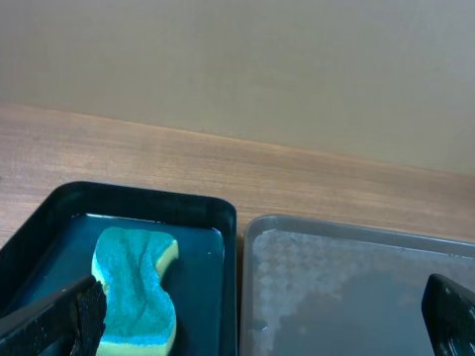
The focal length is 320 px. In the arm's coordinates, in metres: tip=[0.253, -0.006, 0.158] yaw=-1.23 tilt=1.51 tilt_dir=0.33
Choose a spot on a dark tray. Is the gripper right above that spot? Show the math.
Dark tray: pixel (42, 261)
Going straight down, the gripper lands: below the image
Error right in the image: about -0.170 m
Error up in the image: about 0.144 m
Image right, in the arm's axes = (cos(yaw), sin(yaw)) = (cos(-1.23), sin(-1.23)) = (0.334, -0.942)
Image up, in the arm's axes = (-sin(yaw), cos(yaw)) = (0.942, 0.334)
Move = error right * image right + error up * image up = -0.170 * (0.334, -0.942) + 0.144 * (0.942, 0.334) = (0.079, 0.208) m
Target = tip + move = (0.253, -0.006) + (0.079, 0.208) = (0.332, 0.202) m
Distance to move = sqrt(0.079^2 + 0.208^2) = 0.222 m
Lined up (within 0.02 m)? 0.222 >= 0.02, so no
